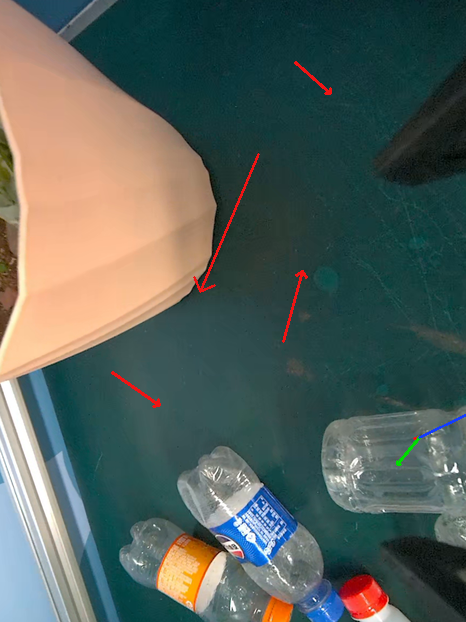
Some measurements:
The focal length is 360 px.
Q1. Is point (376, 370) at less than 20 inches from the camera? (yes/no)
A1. yes

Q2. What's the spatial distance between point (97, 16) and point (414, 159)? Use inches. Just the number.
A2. 13.0

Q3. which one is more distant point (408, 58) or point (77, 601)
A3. point (77, 601)

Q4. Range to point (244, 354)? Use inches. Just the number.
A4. 12.0

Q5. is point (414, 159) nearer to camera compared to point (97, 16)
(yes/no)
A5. yes

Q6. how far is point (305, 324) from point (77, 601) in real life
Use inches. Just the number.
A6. 14.7

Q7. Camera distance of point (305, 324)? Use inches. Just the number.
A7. 11.1

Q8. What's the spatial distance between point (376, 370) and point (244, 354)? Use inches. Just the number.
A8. 3.7

